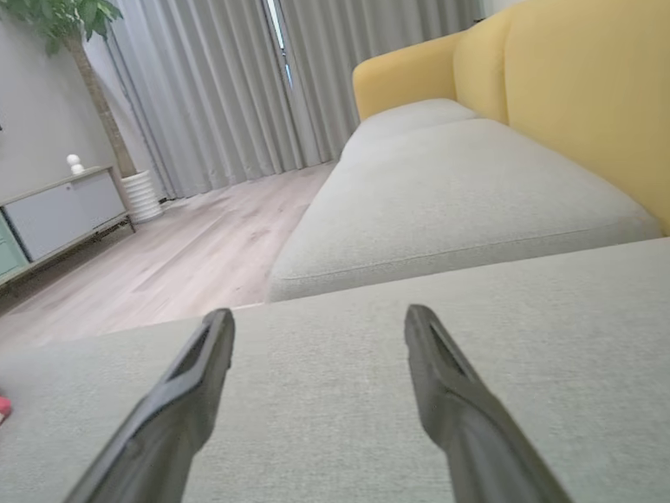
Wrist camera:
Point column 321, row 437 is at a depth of 25.1 cm.
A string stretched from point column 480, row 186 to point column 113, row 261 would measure 224.7 cm.
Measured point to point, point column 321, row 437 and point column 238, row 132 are 374.6 cm apart.
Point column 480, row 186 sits 71.5 cm from the camera.
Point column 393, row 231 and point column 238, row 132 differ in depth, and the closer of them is point column 393, row 231.
